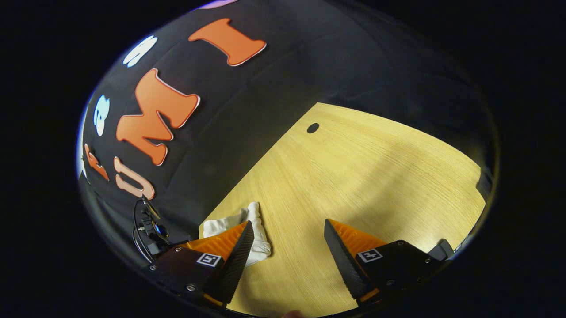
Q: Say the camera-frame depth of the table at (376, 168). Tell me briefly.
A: Close to 25.8 centimeters.
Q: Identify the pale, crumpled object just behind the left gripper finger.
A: It is a white piece of cloth.
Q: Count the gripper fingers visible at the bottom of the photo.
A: Two gripper fingers.
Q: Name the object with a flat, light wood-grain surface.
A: It is a wooden table.
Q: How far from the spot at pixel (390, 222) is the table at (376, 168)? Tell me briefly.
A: approx 13.6 centimeters
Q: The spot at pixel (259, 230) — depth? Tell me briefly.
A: Roughly 36.4 centimeters from the viewpoint.
